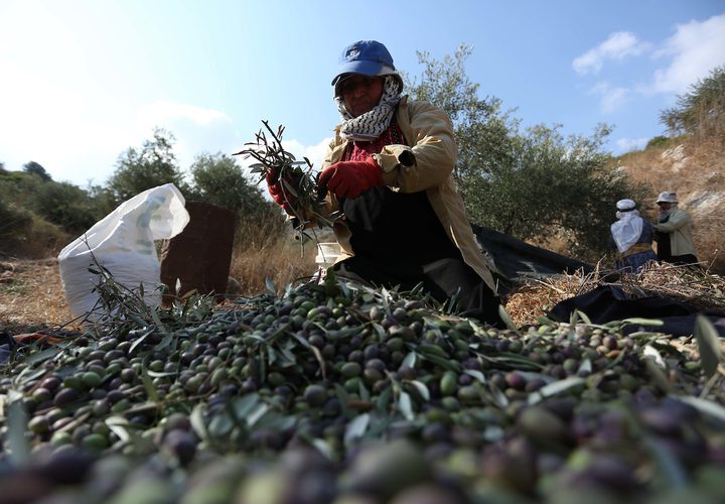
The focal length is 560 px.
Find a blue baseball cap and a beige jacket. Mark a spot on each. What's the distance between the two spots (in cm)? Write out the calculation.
Blue baseball cap: at (365, 60), depth ≈ 190.4 cm
Beige jacket: at (421, 177), depth ≈ 173.4 cm
Gap across the image ≈ 45.5 cm
Depth gap = 190.4 - 173.4 = 17.0 cm
Total distance = sqrt(gap across the image^2 + depth gap^2) = sqrt(45.5^2 + 17.0^2) = 48.6 cm
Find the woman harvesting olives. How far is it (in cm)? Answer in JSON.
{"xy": [398, 190], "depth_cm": 180.5}
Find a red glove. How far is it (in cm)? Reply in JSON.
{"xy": [351, 177], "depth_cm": 162.9}
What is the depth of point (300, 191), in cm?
165.2
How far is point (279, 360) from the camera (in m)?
0.995
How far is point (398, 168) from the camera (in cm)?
171.6
